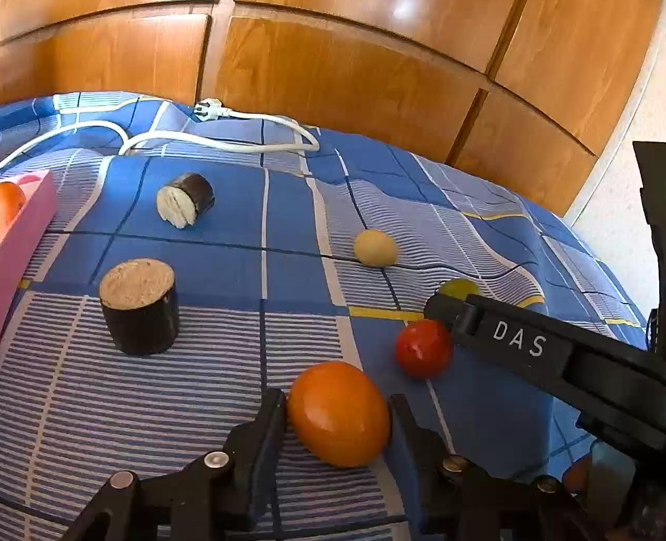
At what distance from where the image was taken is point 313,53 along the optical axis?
0.344 metres

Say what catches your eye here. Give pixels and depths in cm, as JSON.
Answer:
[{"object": "red tomato", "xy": [424, 348], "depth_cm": 13.9}, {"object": "large orange fruit", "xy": [339, 413], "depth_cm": 9.7}, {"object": "pale yellow fruit", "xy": [375, 248], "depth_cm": 20.1}, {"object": "green fruit", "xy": [459, 287], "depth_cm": 17.9}]

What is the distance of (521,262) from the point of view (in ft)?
0.821

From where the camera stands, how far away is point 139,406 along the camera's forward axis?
9.6 centimetres

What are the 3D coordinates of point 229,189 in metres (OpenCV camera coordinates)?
(-0.076, -0.062, 0.225)

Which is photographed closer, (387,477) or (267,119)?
(387,477)

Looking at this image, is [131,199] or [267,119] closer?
[131,199]

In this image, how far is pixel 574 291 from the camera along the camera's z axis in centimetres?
29.9

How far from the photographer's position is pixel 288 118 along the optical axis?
369 millimetres

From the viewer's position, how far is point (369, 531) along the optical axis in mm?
83

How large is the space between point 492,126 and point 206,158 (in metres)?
0.445

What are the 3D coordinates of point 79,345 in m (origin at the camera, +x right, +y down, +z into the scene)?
(-0.111, 0.028, 0.105)

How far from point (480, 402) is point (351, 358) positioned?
2.83 inches

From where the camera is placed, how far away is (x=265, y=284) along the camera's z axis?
16.8 centimetres

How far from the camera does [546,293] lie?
0.856 ft

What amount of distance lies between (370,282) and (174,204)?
0.426ft

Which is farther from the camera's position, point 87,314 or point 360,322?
point 360,322

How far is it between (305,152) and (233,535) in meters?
0.319
